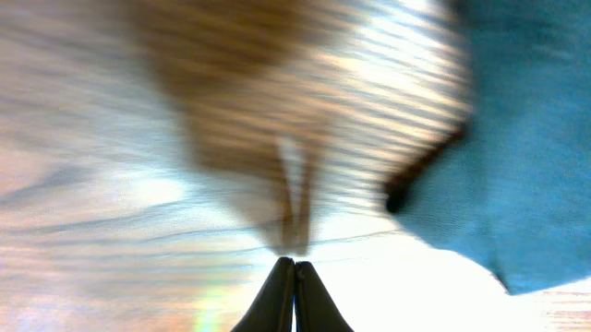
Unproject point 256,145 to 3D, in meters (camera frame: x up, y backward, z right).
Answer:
(0.005, -0.068, -0.009)

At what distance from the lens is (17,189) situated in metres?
0.074

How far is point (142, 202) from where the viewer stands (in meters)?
0.079

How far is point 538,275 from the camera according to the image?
0.114 metres

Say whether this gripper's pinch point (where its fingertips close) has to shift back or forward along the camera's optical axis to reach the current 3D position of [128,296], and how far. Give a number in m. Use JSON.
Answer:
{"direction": "forward", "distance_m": 0.019}

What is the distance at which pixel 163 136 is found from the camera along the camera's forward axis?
2.58 inches

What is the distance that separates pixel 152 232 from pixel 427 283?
103 millimetres

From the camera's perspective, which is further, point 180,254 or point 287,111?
point 180,254

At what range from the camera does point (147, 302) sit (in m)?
0.118

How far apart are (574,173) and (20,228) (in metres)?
0.152

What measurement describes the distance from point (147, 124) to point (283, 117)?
29mm

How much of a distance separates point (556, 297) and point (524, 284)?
0.108ft

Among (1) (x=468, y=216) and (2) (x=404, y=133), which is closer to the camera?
(2) (x=404, y=133)

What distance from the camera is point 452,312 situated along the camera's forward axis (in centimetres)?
14.1

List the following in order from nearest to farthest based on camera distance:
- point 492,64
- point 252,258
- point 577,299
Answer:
point 492,64, point 252,258, point 577,299

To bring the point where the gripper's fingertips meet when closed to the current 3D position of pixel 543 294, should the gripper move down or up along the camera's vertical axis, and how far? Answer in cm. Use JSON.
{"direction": "down", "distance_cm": 2.3}

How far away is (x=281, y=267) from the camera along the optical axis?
84mm

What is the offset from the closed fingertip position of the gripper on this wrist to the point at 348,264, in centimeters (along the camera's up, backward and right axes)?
(-0.1, -1.1, 1.9)

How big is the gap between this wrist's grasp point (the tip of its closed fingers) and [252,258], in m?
0.015

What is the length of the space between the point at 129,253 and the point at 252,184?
0.167ft

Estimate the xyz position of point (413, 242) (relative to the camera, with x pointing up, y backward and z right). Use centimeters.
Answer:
(-2.5, -9.8, 3.8)

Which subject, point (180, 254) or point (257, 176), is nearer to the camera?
point (257, 176)

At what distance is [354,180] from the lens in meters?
0.078

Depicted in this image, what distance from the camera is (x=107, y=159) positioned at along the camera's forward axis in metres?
0.069

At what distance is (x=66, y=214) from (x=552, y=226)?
144mm

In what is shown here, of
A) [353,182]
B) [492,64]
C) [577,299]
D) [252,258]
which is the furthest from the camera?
[577,299]

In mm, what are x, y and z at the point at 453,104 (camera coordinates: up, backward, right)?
(13, -64, 34)
